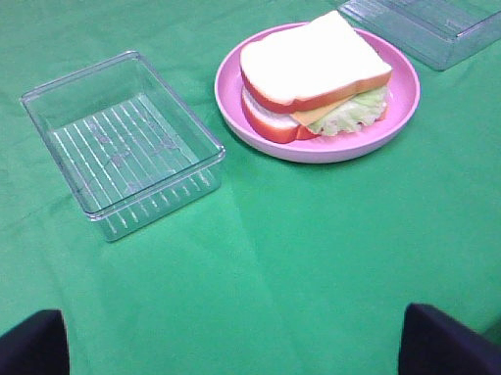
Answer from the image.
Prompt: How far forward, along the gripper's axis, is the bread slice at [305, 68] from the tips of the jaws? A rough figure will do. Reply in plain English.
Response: 395 mm.

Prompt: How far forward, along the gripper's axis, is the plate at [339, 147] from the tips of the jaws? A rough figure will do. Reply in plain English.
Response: 367 mm.

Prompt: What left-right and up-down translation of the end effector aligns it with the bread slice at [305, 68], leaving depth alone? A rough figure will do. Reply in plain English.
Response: The offset is 78 mm to the right and 37 mm up.

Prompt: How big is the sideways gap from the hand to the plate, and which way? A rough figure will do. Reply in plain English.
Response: Something like 111 mm to the right.

